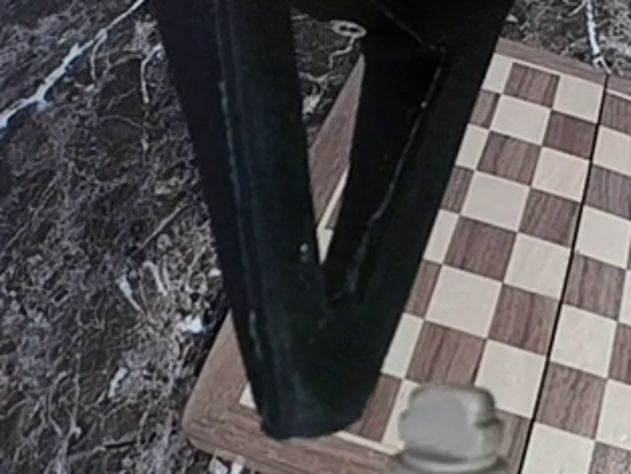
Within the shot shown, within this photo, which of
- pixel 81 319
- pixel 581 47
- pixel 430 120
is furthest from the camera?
pixel 581 47

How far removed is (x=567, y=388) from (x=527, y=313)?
0.040 metres

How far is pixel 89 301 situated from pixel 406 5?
0.289m

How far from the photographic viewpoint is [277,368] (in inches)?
3.20

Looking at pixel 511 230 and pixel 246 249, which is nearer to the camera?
pixel 246 249

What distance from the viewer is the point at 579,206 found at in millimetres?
337

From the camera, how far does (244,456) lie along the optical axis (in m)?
0.278

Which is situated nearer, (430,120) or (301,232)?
(301,232)

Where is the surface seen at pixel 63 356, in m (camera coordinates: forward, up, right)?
(0.331, -0.056, -0.128)

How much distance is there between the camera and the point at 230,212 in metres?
0.078

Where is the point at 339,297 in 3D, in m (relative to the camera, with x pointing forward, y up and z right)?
(0.091, -0.008, 0.003)

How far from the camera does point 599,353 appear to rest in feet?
0.958

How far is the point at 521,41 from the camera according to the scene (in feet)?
1.464

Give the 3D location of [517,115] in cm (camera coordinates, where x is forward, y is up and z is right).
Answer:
(37.2, 6.9, 11.1)

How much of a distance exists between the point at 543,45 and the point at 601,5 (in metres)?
0.079

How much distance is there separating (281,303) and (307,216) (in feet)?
0.036

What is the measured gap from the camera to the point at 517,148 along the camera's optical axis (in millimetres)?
359

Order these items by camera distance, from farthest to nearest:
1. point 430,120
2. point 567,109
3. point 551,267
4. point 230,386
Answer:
1. point 567,109
2. point 551,267
3. point 230,386
4. point 430,120

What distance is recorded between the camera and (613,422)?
274 millimetres

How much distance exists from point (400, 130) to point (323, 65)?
13.59 inches

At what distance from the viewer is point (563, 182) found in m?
0.346

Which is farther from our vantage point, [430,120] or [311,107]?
[311,107]

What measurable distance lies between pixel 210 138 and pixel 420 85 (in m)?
0.041
